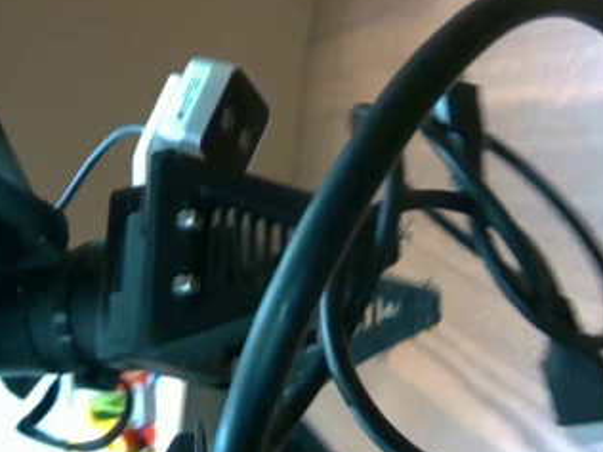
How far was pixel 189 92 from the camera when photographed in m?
0.260

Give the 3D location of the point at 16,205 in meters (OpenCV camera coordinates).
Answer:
(-0.119, -0.009, 0.245)

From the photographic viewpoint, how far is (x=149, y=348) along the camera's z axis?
7.03 inches

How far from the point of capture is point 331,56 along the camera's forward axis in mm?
853

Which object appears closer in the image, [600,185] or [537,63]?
[600,185]

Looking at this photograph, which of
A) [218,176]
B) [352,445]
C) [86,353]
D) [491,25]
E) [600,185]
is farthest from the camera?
[352,445]

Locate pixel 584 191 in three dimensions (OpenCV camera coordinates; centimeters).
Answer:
(19.3, -2.4, 45.3)

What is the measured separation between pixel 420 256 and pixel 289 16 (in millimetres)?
461

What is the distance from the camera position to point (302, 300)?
0.260 feet

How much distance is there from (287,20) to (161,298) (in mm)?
798

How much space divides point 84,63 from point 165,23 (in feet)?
0.414

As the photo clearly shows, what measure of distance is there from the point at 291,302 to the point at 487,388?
487 mm

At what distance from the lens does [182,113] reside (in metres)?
0.257

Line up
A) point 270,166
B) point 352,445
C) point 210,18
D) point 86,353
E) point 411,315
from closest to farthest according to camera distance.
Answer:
point 86,353 → point 411,315 → point 352,445 → point 210,18 → point 270,166

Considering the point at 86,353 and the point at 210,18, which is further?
the point at 210,18

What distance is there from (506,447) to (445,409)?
3.12 inches

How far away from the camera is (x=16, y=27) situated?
0.800m

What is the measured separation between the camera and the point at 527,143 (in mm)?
507

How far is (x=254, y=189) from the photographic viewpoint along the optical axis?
0.197 m

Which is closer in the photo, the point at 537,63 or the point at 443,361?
the point at 537,63

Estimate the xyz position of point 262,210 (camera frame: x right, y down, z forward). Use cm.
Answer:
(-1.3, -0.5, 19.9)

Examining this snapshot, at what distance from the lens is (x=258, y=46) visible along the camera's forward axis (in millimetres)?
906

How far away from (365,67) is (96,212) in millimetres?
425
